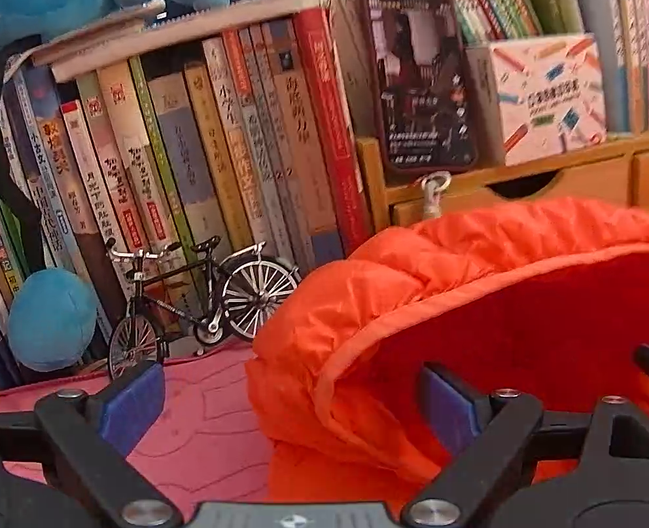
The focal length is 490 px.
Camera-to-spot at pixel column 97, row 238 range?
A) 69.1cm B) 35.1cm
B
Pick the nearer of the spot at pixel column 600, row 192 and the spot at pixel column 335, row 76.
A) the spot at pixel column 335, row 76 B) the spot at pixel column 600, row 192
A
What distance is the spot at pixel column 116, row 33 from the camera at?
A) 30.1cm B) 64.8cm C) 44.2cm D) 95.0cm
A
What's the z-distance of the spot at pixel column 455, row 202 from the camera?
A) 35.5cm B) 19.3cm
A
